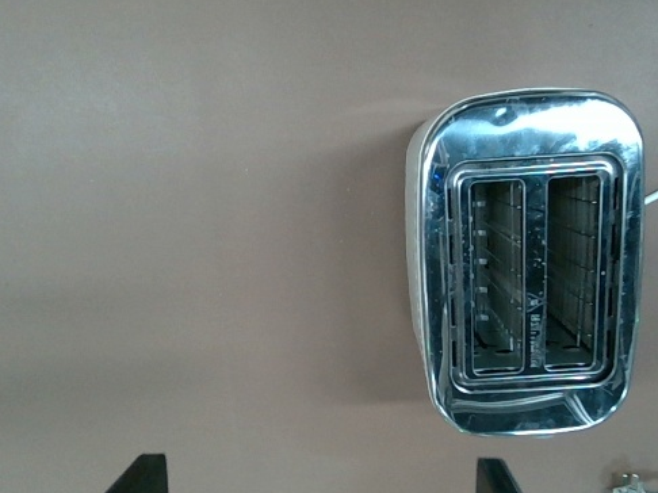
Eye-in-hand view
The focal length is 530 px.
### Between the spot at pixel (x=257, y=478) and the spot at pixel (x=186, y=30), what's closest to the camera? Use a full sentence.
Measured from the camera, the closer of the spot at pixel (x=257, y=478) and the spot at pixel (x=186, y=30) is the spot at pixel (x=186, y=30).

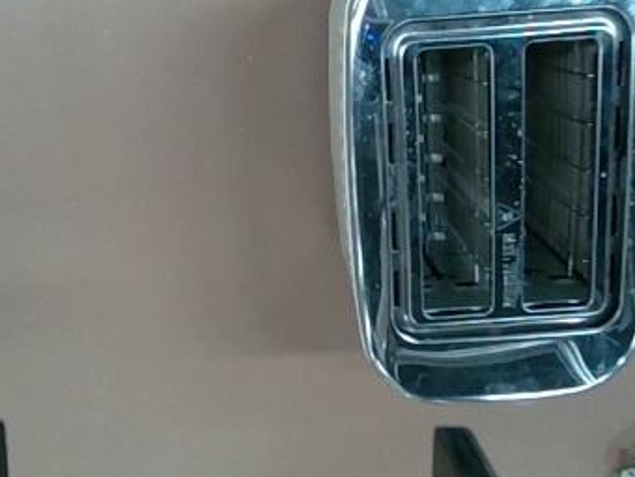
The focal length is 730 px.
### Between the spot at pixel (x=81, y=10) and the spot at pixel (x=592, y=28), what's closest to the camera? Use a full sentence.
Measured from the camera, the closer of the spot at pixel (x=81, y=10) and the spot at pixel (x=592, y=28) is the spot at pixel (x=592, y=28).

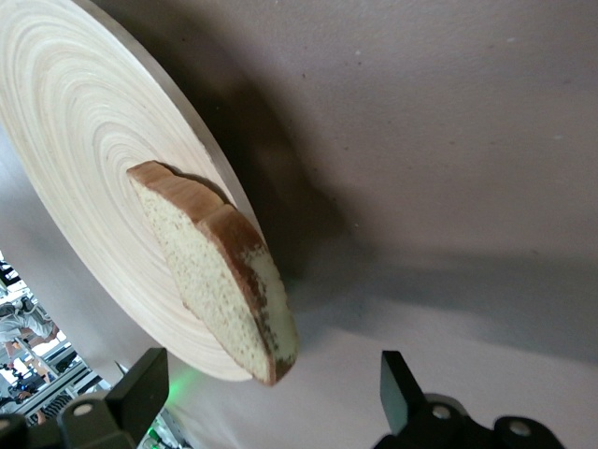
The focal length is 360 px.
### Between the spot at pixel (x=440, y=203) and the spot at pixel (x=96, y=144), what's closest to the camera? Use a full sentence.
Measured from the camera, the closer of the spot at pixel (x=440, y=203) and the spot at pixel (x=96, y=144) is the spot at pixel (x=440, y=203).

